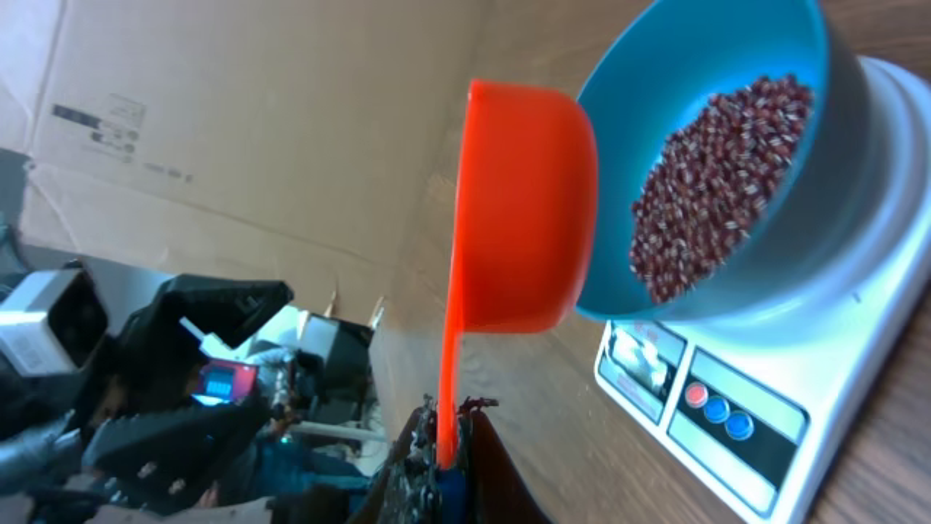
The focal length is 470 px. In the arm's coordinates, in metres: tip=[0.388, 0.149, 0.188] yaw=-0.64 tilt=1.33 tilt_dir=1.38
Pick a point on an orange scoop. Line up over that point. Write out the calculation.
Orange scoop: at (528, 169)
Where the gripper would land: right of the image
Gap right in the image: about 0.032 m, ignoring height (the point only appears left of the landing spot because of the viewpoint)
Gap up in the image: about 0.045 m
Image right, in the arm's axes = (cos(yaw), sin(yaw)) = (cos(-0.64), sin(-0.64)) = (0.802, -0.597)
Image up, in the arm's axes = (-sin(yaw), cos(yaw)) = (0.597, 0.802)
Move = gap right * image right + gap up * image up = 0.032 * (0.802, -0.597) + 0.045 * (0.597, 0.802) = (0.053, 0.017) m
Target = tip + move = (0.388, 0.149) + (0.053, 0.017) = (0.441, 0.166) m
Distance to move = sqrt(0.053^2 + 0.017^2) = 0.056 m
Already lined up (within 0.02 m)? 0.056 >= 0.02, so no
